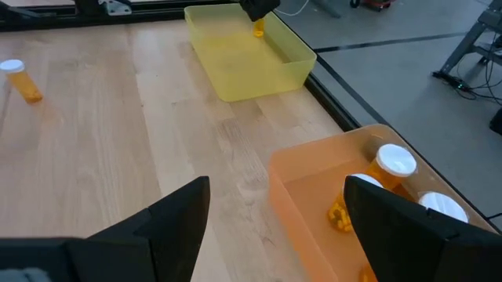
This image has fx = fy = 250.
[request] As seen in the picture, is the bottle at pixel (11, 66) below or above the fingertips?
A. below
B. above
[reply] B. above
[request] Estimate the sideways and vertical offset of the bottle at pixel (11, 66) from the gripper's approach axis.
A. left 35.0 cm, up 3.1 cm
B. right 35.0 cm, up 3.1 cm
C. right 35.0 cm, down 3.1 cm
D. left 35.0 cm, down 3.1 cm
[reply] A. left 35.0 cm, up 3.1 cm
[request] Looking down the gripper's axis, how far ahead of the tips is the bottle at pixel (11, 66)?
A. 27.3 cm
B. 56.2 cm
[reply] A. 27.3 cm
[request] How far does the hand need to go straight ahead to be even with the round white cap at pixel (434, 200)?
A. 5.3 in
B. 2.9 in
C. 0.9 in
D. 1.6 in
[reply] A. 5.3 in
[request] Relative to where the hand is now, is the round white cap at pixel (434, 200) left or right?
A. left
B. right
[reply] B. right
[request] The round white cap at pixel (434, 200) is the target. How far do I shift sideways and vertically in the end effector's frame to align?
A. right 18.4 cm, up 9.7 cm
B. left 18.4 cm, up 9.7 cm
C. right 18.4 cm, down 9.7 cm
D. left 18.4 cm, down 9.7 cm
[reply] C. right 18.4 cm, down 9.7 cm
